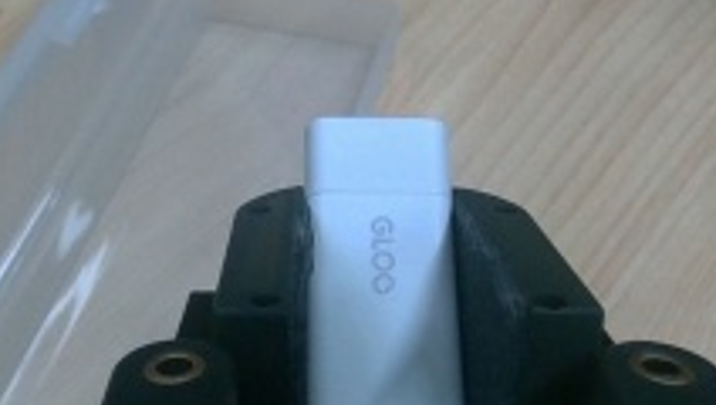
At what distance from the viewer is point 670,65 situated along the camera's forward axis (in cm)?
24.2

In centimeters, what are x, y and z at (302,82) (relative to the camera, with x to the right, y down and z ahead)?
(-1.9, -3.9, 24.2)

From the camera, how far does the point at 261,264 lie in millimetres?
85

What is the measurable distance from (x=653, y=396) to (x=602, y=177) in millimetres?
159

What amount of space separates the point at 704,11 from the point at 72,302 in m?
0.222

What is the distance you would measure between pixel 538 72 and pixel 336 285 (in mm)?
167

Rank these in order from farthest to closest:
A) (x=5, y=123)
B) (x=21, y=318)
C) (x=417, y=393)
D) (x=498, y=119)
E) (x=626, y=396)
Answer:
(x=498, y=119) → (x=21, y=318) → (x=5, y=123) → (x=417, y=393) → (x=626, y=396)

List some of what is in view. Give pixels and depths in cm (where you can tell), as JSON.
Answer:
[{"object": "clear plastic case", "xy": [103, 146]}, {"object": "white stick marked GLOO", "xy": [376, 332], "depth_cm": 9.3}]

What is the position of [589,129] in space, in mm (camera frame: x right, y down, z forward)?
(70, -22, 229)

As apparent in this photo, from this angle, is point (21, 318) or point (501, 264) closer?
point (501, 264)

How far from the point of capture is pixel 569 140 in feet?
0.746

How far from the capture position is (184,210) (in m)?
0.216

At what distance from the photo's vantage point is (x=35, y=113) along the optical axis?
0.495ft

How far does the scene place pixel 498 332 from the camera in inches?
3.17

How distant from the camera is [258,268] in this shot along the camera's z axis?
0.277ft

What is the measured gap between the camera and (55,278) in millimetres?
204

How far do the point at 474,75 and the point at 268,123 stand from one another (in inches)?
2.70

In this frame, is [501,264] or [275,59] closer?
[501,264]
